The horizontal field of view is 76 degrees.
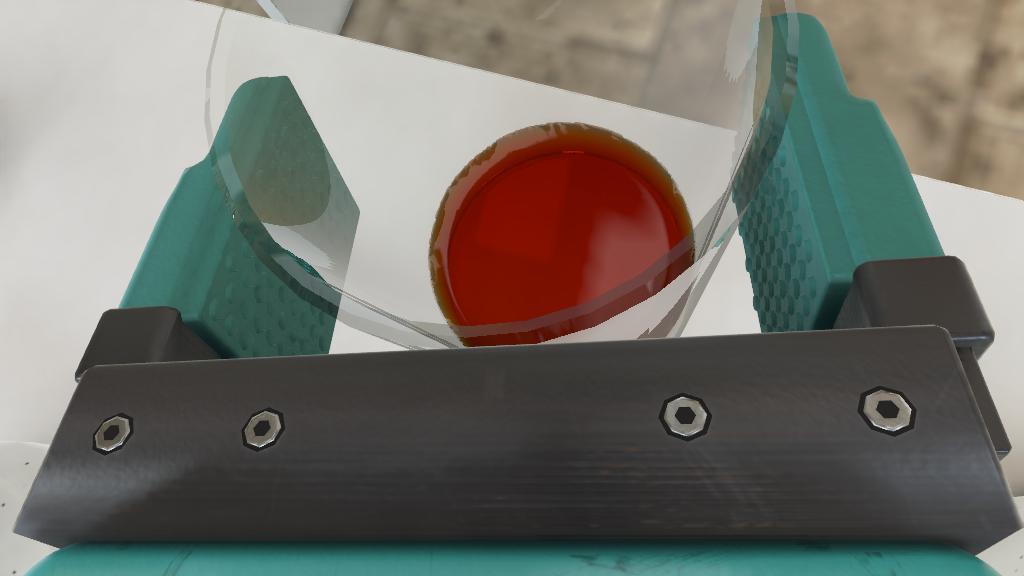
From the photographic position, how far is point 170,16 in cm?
47.7

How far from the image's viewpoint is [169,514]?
6.6 cm

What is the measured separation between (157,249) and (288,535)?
0.054 m

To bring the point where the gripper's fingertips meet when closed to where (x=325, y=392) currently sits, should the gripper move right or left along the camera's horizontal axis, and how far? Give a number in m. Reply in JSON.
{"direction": "left", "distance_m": 0.022}

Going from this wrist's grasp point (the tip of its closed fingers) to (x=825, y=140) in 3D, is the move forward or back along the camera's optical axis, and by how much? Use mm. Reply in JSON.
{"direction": "back", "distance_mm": 40}

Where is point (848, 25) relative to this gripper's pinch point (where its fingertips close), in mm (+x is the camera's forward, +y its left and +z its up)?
(1076, -611, 448)

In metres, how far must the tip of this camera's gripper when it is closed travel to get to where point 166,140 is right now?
0.412

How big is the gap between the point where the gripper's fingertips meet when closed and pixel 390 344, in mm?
287

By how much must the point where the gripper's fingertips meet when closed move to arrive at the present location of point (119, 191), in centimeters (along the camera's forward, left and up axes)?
(32.4, 27.1, 3.5)

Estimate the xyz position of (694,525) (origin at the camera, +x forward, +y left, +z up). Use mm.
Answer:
(57, -16, -20)

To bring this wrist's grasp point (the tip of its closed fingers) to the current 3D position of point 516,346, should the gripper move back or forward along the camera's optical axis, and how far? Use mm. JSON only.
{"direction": "back", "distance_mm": 57}

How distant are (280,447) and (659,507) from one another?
0.038m

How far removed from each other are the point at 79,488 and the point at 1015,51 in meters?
1.478

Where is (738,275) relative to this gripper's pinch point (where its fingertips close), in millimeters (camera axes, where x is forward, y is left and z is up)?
(244, -125, -24)

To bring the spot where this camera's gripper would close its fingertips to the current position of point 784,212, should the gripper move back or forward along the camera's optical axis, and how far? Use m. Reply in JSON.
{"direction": "back", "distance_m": 0.035}

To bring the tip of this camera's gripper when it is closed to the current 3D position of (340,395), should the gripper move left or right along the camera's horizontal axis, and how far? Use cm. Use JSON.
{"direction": "left", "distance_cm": 2.1}

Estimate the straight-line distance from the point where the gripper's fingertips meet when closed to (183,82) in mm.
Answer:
423

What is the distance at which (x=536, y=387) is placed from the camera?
0.067 metres

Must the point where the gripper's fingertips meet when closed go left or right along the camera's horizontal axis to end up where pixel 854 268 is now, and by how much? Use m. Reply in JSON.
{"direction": "right", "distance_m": 0.037}

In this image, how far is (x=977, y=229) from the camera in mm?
356
